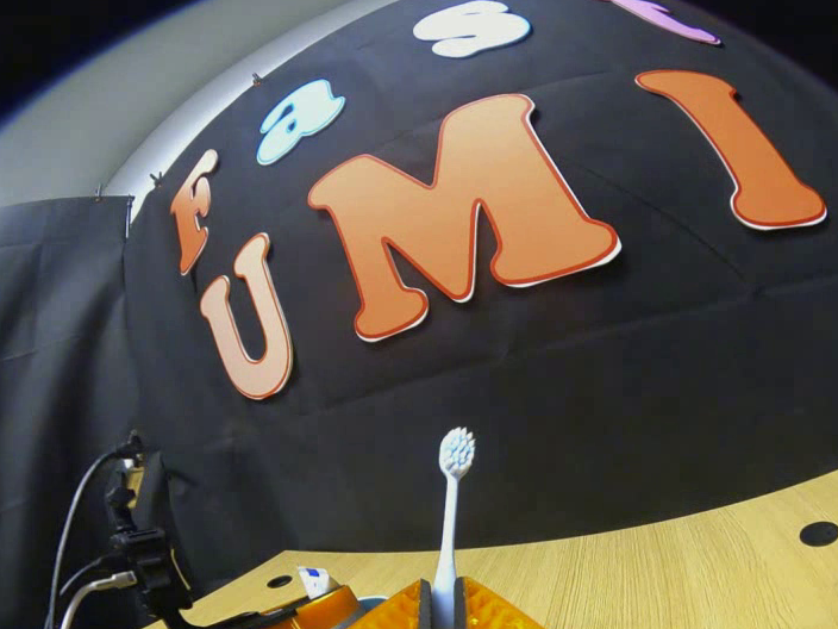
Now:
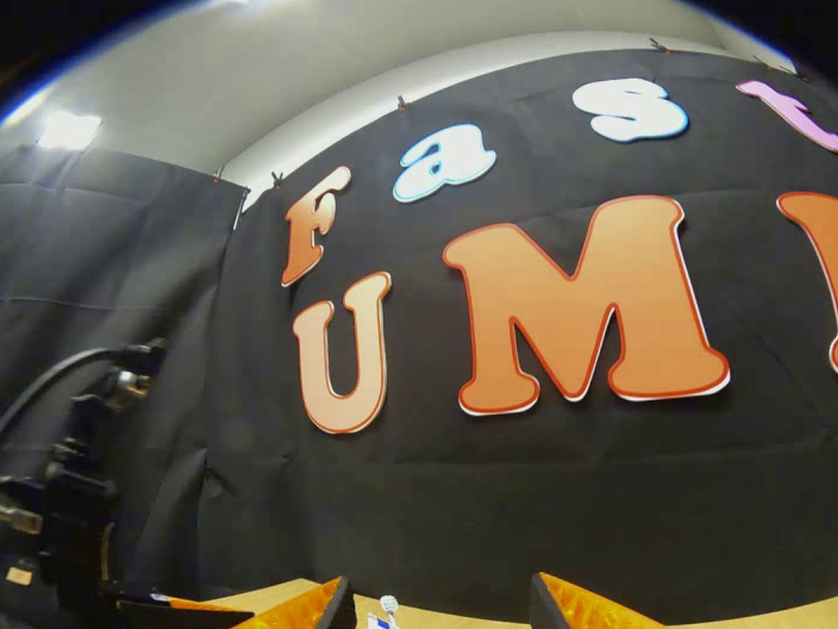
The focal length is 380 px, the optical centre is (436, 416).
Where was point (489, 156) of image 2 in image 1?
[339, 102]
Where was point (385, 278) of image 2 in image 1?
[263, 238]
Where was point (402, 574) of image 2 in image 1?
[365, 521]
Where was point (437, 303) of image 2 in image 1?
[315, 246]
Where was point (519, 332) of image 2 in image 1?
[394, 251]
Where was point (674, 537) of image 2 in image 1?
[614, 421]
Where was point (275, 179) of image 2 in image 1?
[155, 179]
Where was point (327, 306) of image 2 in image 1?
[223, 281]
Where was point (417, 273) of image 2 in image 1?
[292, 225]
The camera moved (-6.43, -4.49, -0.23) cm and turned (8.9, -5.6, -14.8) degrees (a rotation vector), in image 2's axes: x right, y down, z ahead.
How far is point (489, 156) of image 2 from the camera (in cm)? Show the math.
In image 1: (339, 102)
Lens distortion: too large to triangulate
Depth by eye ≈ 51.4 cm
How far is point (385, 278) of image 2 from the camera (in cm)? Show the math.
In image 1: (263, 238)
Lens distortion: too large to triangulate
Depth by eye ≈ 62.5 cm
